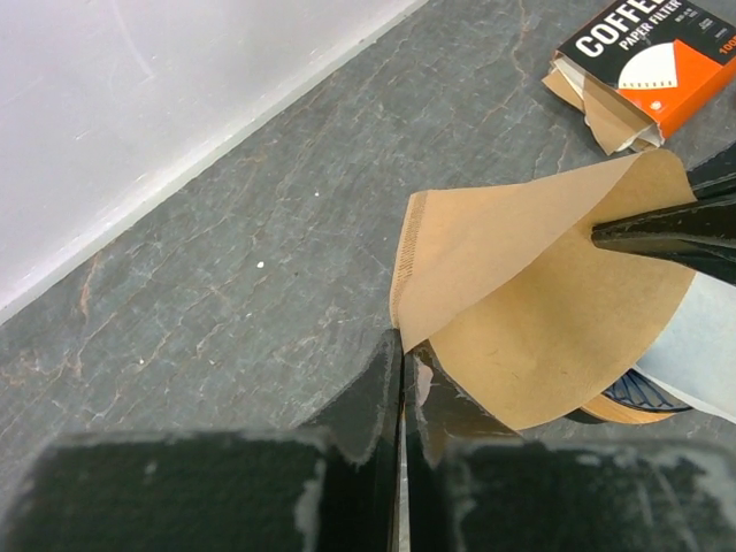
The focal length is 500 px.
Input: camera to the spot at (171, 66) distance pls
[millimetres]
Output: 522 millimetres.
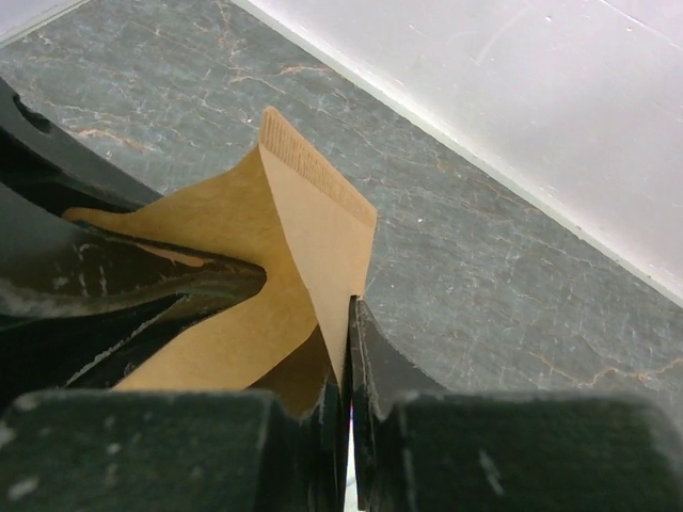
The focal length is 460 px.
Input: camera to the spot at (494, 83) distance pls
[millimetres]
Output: 550 millimetres.
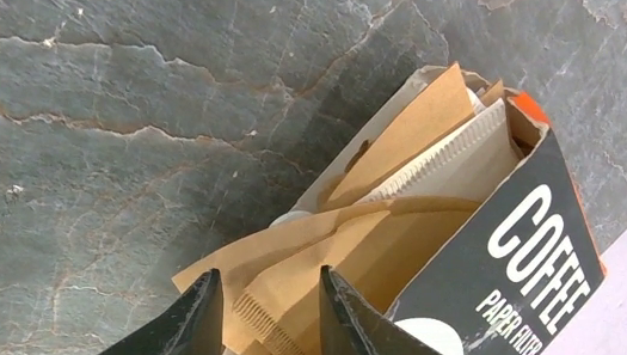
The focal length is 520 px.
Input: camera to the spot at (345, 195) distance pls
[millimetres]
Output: 162 millimetres.
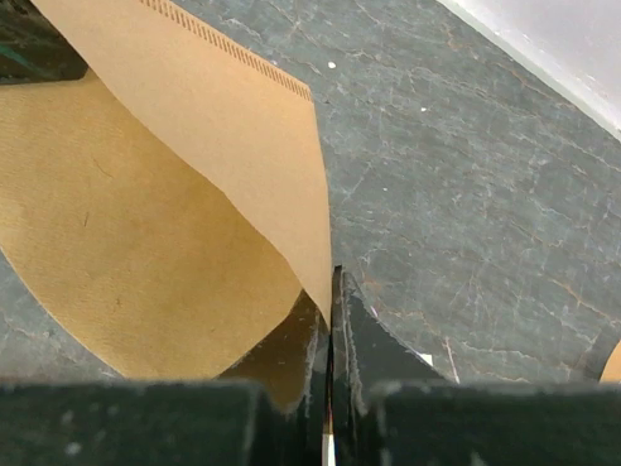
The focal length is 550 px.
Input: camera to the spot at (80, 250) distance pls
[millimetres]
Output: 138 millimetres.
